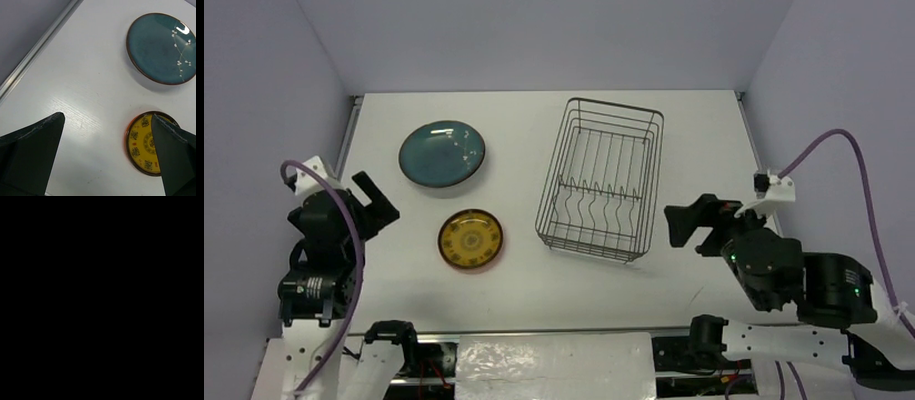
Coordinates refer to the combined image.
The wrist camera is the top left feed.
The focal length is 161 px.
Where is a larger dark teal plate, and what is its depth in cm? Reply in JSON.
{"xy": [163, 48], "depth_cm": 44.2}
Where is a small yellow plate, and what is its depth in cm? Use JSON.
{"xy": [145, 143], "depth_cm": 39.1}
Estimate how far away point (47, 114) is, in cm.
37.0
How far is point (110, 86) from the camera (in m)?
0.417
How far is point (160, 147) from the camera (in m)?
0.118
